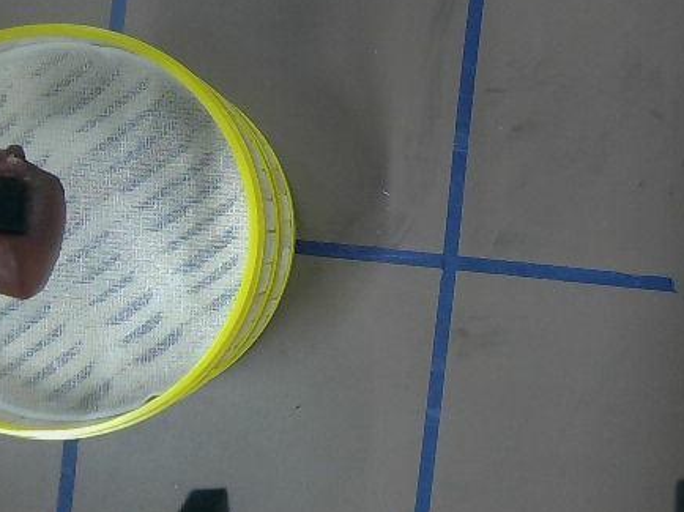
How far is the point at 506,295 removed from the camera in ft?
1.60

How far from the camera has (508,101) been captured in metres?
0.48

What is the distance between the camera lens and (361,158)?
0.49 meters

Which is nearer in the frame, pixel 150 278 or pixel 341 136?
pixel 150 278

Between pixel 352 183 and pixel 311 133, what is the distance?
44 millimetres

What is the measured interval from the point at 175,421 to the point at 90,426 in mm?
129

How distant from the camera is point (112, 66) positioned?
0.41 meters

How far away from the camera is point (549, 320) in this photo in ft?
1.60

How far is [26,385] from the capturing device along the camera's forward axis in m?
0.43

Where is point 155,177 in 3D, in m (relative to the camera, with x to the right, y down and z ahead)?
(-0.104, -0.044, 0.415)

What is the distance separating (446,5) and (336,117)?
4.18 inches

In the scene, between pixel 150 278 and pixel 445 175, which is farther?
pixel 445 175

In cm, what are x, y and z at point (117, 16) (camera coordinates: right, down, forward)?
(-15.2, -16.3, 50.0)

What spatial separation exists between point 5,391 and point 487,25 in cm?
37.1

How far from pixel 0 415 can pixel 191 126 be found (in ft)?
0.61

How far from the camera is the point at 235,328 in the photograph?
0.38 m

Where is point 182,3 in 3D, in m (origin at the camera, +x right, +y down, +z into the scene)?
(-0.108, -0.171, 0.496)

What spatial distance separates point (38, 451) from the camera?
522 millimetres

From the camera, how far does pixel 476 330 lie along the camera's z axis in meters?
0.49

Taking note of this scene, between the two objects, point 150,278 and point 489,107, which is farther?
point 489,107

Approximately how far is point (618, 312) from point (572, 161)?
107 millimetres
